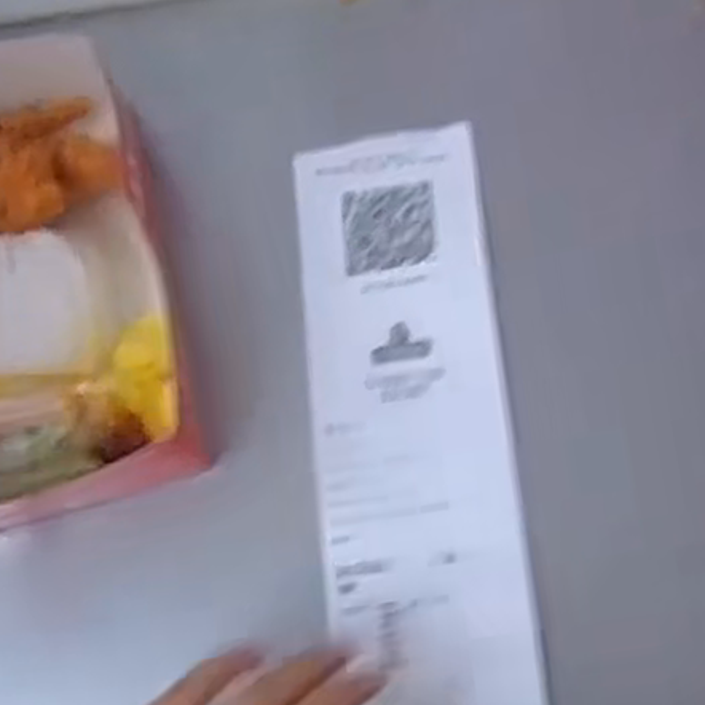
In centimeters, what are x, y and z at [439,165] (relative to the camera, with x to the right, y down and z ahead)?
(3.8, -8.1, 50.3)

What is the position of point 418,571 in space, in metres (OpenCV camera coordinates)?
(0.026, 0.086, 0.456)

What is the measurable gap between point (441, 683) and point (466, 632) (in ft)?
0.069

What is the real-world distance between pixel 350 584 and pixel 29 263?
179mm

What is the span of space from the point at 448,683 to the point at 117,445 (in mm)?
155

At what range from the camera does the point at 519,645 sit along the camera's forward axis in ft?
1.428

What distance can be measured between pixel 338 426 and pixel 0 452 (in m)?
0.137

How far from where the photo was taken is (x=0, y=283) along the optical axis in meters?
0.461

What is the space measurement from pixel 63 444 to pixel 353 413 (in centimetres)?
11.9

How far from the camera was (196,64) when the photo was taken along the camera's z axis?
0.545m

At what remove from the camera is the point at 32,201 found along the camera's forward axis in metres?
0.473

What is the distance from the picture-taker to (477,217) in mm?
488

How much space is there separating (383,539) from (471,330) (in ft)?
0.301

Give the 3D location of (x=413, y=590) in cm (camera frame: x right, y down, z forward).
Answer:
(2.4, 9.3, 45.3)

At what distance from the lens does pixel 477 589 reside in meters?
0.446

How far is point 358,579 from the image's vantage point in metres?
0.459

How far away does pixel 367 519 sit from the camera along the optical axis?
1.528 ft

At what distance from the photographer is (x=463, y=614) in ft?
1.458
